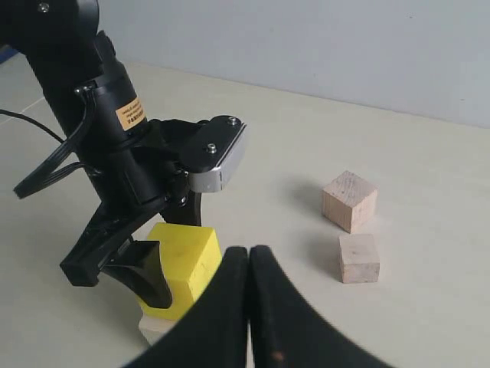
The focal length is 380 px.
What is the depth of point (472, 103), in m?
0.587
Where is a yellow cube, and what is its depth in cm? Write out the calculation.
Location: (189, 248)
Edges: (174, 320), (187, 225)
Apparent size = sqrt((187 - 174)**2 + (320 - 225)**2) = 96 px
Real size ~ 9.0 cm
Distance from the camera = focal length * real size / apparent size = 380 * 9.0 / 96 = 35.6 cm
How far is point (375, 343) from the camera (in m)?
0.394
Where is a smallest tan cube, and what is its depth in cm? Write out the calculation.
Location: (360, 258)
Edges: (358, 235), (360, 282)
Apparent size = sqrt((360 - 358)**2 + (282 - 235)**2) = 47 px
Real size ~ 5.4 cm
Distance from the camera = focal length * real size / apparent size = 380 * 5.4 / 47 = 43.7 cm
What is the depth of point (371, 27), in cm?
59.6
